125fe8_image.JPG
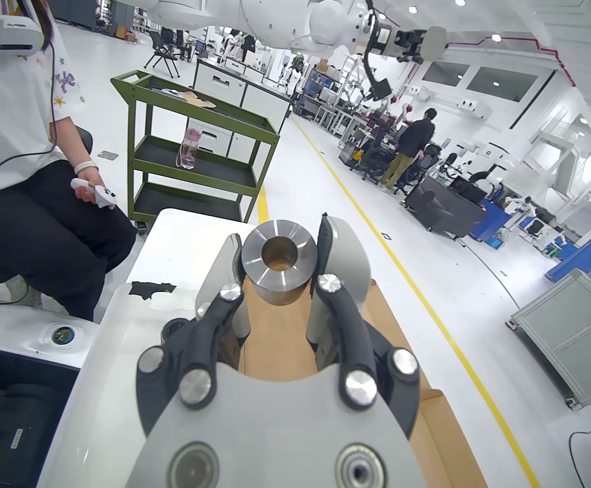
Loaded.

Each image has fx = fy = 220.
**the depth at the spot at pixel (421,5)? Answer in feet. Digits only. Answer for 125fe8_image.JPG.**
13.8

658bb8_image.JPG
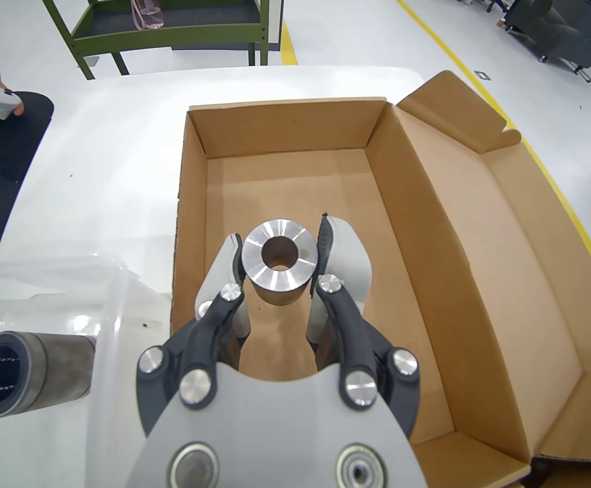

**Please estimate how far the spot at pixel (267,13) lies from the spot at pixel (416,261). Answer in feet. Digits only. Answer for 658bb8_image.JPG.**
3.0

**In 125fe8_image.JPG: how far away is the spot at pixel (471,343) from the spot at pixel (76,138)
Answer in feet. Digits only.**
8.1

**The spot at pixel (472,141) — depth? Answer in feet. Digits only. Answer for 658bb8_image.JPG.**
0.9

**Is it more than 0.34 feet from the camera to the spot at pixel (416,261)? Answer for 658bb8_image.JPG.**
yes

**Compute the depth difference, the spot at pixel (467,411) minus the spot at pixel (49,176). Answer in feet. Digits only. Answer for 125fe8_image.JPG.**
1.8

